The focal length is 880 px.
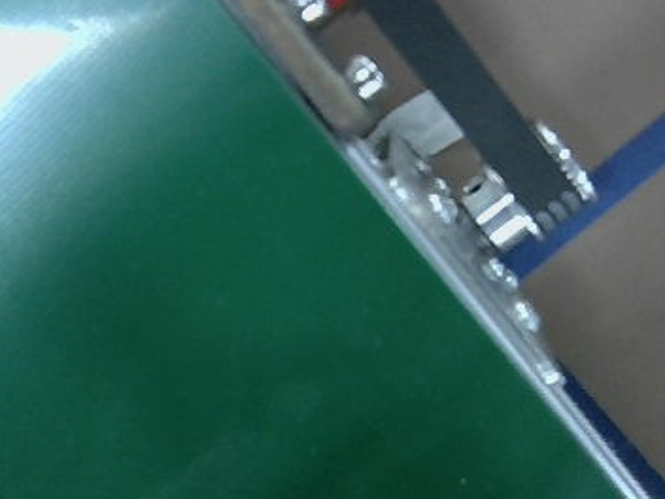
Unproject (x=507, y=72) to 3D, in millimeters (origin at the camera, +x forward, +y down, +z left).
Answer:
(205, -40, -40)

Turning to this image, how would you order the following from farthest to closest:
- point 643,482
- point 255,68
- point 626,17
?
1. point 643,482
2. point 626,17
3. point 255,68

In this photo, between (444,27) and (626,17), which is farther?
(626,17)

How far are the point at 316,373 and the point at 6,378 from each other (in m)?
0.05

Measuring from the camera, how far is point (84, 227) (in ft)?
0.47

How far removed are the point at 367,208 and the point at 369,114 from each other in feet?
0.05

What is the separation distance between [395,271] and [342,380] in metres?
0.02

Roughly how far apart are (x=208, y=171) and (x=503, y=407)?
0.207 ft

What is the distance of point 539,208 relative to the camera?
0.554ft

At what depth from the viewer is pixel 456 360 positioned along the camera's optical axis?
0.15m

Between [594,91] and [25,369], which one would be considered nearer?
[25,369]

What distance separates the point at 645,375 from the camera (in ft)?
0.72

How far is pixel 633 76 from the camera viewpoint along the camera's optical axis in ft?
0.67

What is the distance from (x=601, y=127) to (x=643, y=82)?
1.3 cm

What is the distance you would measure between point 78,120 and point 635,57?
126mm

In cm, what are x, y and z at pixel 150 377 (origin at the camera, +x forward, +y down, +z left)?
(15.0, 2.2, 3.2)

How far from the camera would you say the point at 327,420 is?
0.493ft

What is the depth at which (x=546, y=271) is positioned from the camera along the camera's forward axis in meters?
0.21

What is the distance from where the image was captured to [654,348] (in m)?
0.22

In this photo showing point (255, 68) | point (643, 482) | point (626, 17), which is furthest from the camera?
point (643, 482)

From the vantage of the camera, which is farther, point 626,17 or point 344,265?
point 626,17

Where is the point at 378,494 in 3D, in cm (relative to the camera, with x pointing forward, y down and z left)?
(15.3, 4.4, -0.8)

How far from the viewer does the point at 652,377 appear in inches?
8.63
